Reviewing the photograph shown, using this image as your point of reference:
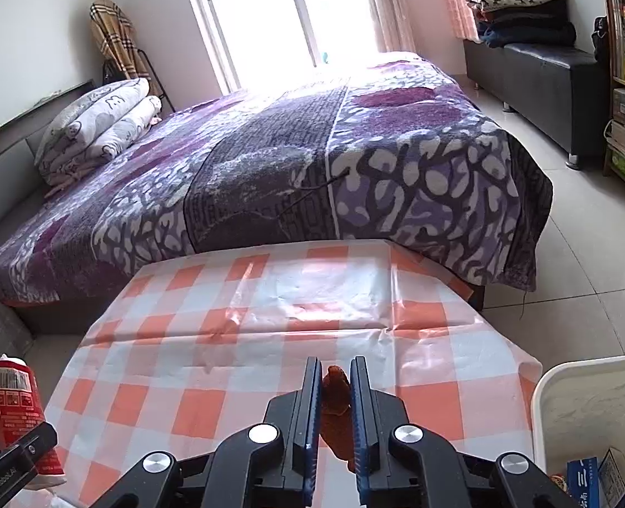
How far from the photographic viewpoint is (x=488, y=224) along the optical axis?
0.415 metres

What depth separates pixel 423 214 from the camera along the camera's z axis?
0.461 meters

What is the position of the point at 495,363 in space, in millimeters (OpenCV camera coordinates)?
(162, 95, 262)

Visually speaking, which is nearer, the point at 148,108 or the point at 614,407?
the point at 614,407

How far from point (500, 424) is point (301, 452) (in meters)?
0.226

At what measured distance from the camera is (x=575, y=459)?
30.7 cm

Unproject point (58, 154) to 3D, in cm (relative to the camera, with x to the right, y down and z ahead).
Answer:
(-132.1, -54.3, 136.6)

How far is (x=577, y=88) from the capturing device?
0.722 m

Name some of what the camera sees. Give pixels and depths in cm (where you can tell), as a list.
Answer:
- orange peel (336, 405)
- table (227, 322): 38.7 cm
- purple cover (311, 160): 50.6 cm
- white trash bin (616, 377): 21.2 cm

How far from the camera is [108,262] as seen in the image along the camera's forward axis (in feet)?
2.157

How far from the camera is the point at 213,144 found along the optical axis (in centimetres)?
71.1

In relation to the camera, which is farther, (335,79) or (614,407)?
(335,79)

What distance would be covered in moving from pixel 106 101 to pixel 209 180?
1.423 meters

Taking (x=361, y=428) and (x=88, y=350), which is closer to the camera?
(x=361, y=428)

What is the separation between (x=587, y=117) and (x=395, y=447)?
1.201 metres

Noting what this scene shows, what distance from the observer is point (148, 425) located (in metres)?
0.310

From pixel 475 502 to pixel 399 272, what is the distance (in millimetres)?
363

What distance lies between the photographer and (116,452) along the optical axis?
28.8 cm
